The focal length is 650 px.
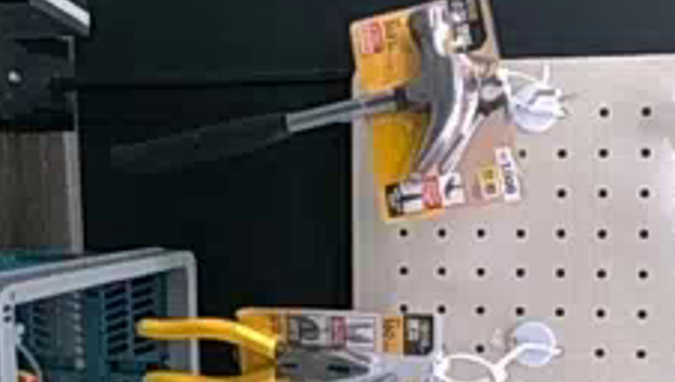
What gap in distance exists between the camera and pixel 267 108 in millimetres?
542

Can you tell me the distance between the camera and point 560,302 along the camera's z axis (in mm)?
460

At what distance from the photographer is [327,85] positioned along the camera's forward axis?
0.526m

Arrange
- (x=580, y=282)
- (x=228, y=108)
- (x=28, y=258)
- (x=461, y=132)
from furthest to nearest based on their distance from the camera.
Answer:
(x=228, y=108), (x=28, y=258), (x=580, y=282), (x=461, y=132)

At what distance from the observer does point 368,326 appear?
1.346 ft

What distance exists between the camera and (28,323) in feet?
1.716

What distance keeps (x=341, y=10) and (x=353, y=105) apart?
0.164m

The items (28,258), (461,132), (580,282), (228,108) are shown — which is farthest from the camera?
(228,108)

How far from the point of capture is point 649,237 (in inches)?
17.59

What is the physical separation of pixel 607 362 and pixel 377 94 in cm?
25.7

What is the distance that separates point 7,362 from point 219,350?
0.830 ft

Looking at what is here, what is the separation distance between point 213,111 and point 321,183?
110mm

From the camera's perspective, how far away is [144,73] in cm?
57.5

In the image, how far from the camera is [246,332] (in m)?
0.421

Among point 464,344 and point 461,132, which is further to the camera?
point 464,344

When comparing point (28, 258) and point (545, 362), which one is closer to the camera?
point (545, 362)

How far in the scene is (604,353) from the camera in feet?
1.481

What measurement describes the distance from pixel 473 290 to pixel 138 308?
0.257 m

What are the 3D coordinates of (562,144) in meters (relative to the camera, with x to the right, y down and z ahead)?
(0.164, -0.034, 0.463)

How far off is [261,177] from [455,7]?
0.213 metres

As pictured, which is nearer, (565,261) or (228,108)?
(565,261)

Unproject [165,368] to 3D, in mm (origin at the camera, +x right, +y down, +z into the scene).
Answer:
(-130, 136, 494)

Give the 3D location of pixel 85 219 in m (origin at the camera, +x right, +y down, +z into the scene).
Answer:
(-0.220, 0.026, 0.583)
